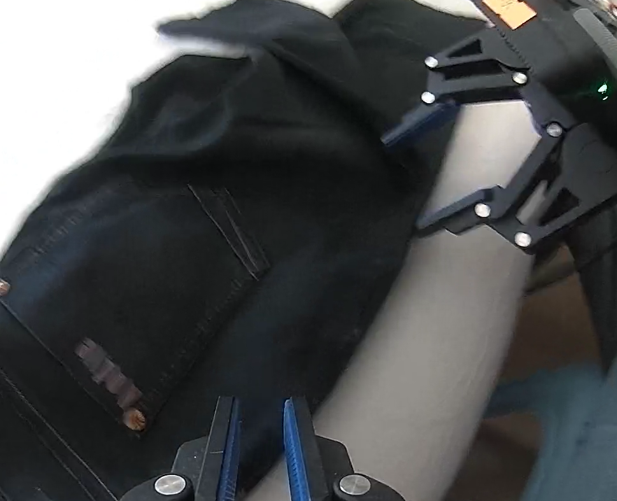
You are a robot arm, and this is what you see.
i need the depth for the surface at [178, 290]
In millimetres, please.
215 millimetres

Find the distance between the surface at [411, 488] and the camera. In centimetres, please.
16.9 centimetres

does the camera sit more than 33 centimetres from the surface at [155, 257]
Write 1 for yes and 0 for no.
0

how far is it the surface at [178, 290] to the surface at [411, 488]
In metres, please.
0.167 metres

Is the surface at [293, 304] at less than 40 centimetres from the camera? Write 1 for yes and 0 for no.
1

